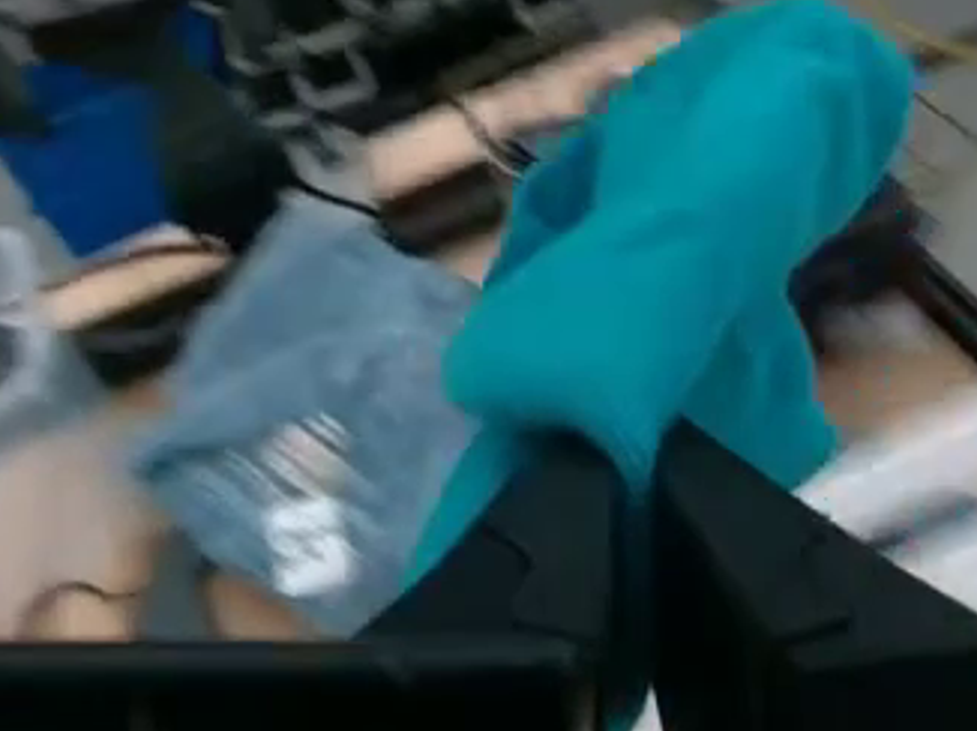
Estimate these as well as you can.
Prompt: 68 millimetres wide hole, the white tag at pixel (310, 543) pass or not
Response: yep

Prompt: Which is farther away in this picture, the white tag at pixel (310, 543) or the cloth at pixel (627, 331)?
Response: the white tag

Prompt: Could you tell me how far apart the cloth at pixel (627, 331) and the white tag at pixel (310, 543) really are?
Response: Estimated: 43.8 centimetres.

